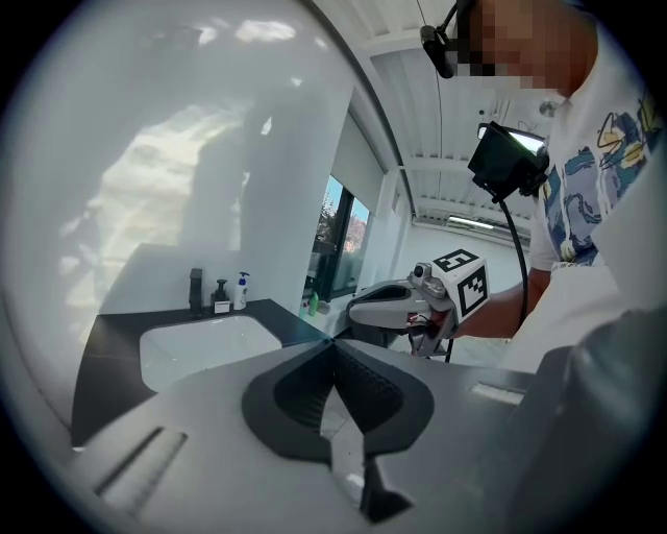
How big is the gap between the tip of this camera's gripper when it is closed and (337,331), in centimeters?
172.9

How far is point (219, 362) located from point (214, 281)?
1.098 feet

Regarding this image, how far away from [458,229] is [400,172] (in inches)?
92.43

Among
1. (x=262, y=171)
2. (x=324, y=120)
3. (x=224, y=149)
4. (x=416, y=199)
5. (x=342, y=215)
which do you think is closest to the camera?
(x=224, y=149)

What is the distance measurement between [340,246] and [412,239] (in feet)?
9.721

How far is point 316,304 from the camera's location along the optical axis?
4.676 feet

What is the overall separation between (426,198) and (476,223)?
139.8cm

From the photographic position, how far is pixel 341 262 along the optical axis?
6.373 ft

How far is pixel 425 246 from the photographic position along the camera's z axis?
3729 millimetres

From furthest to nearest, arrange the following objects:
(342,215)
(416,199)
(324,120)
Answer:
(416,199) > (342,215) > (324,120)

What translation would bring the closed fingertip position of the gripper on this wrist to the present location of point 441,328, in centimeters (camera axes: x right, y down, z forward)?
(13.3, 2.9, 6.5)

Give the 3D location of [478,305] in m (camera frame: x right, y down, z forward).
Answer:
(0.192, 0.053, 0.162)

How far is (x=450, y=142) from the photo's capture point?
1.464 meters

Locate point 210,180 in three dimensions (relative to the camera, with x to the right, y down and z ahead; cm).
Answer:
(-47.8, -32.6, 47.4)

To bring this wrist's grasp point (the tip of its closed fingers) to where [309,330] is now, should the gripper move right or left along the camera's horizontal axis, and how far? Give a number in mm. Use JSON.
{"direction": "left", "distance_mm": 114}

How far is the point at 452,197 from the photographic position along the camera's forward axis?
113.24 inches

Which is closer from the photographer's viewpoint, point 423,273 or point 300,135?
point 423,273

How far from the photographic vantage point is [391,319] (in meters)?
0.187

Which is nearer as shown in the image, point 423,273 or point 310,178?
point 423,273

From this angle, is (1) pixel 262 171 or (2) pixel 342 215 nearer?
(1) pixel 262 171

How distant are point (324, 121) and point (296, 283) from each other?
1107 millimetres

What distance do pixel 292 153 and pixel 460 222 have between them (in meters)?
4.358

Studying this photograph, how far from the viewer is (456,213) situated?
3.216 metres

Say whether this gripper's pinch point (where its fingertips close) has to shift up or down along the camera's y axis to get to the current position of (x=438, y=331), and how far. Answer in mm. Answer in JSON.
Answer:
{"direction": "down", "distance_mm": 40}

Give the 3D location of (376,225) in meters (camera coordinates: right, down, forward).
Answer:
(0.677, -0.616, 2.386)

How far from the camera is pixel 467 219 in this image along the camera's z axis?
10.231ft

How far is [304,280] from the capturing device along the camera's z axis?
106.5 cm
